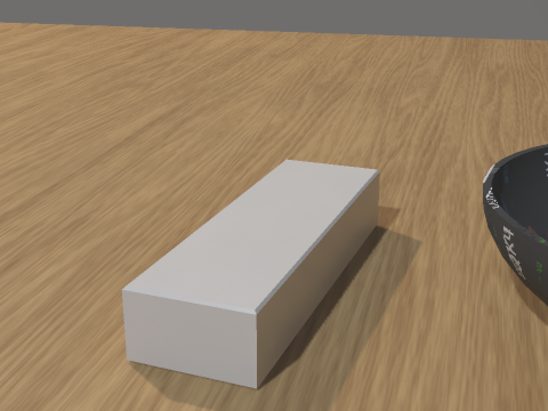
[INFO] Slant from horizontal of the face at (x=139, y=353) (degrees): 90
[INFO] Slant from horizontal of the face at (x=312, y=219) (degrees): 0
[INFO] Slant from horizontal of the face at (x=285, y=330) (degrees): 90
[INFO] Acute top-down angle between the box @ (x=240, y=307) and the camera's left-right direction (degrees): 69
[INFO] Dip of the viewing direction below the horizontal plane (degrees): 20
